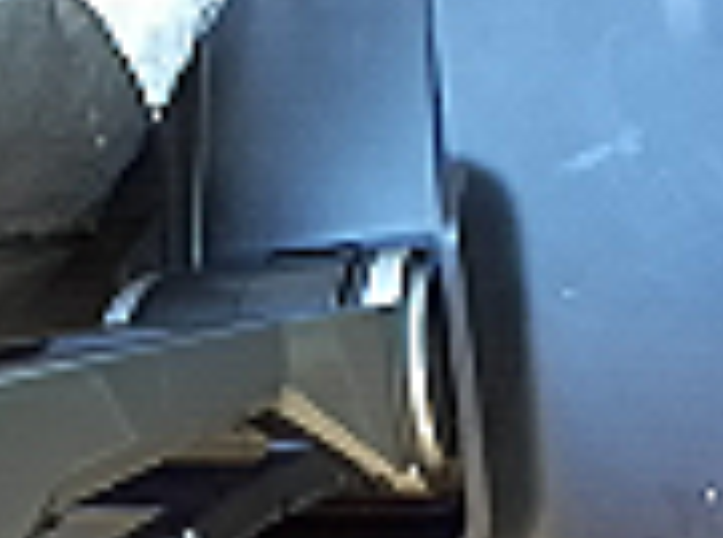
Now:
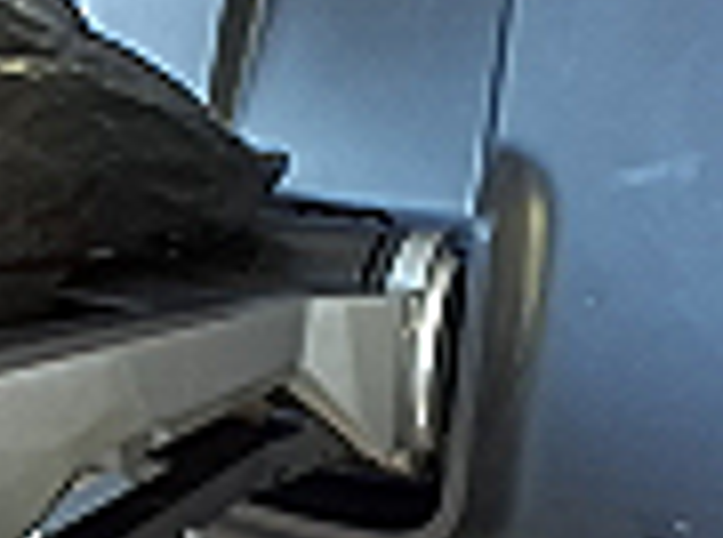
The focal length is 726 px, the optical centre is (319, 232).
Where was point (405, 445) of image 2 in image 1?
[415, 460]
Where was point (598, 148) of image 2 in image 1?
[541, 143]
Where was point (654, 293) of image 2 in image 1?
[625, 268]
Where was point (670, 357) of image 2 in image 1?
[655, 326]
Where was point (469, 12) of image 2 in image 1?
[398, 46]
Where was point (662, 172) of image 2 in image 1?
[606, 153]
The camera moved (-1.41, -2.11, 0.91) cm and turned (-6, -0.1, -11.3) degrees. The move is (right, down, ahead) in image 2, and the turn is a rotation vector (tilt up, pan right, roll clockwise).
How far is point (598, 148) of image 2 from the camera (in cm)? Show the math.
In image 1: (541, 143)
Lens distortion: small
With the camera's turn undone = (541, 143) rotated by (6, 0.1, 11.3) degrees = (567, 111)
Parallax in y = 111 - 148 = -37 px
Pixels from centre = 111 - 232 = -121 px
Depth = (focal length * move down - pixels from centre * move ahead) / parallax = (726 * (-2.11) - (-121) * 0.91) / (-37) = (-1531.86 - (-110.11)) / (-37) = -1421.75 / (-37) = 38.4 cm
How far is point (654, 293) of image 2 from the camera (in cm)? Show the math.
In image 1: (625, 268)
Lens distortion: small
With the camera's turn undone = (625, 268) rotated by (6, 0.1, 11.3) degrees = (620, 252)
Parallax in y = 252 - 293 = -41 px
Pixels from centre = 252 - 232 = 20 px
Depth = (focal length * move down - pixels from centre * move ahead) / parallax = (726 * (-2.11) - 20 * 0.91) / (-41) = (-1531.86 - 18.2) / (-41) = -1550.06 / (-41) = 37.8 cm
